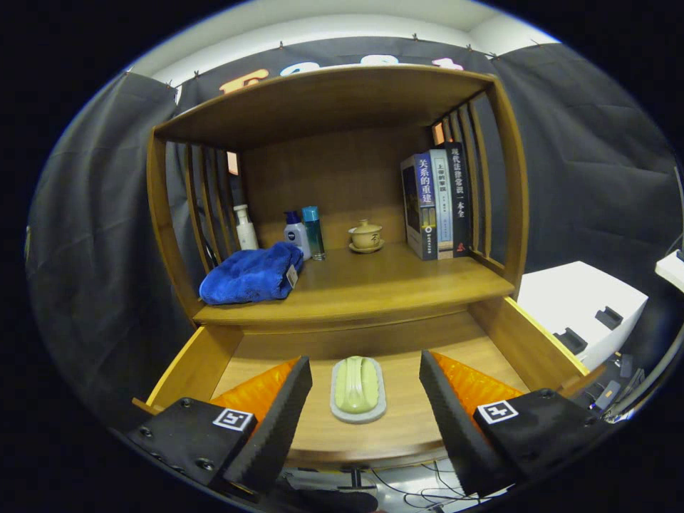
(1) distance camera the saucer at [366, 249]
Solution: Close to 58.1 centimetres.
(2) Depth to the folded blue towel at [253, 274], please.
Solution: It's roughly 38.3 centimetres from the lens.
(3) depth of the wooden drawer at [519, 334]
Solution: I'd say 25.0 centimetres.
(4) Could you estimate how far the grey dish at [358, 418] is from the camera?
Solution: Somewhere near 23.1 centimetres.
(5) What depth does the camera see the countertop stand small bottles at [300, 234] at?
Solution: I'd estimate 58.6 centimetres.
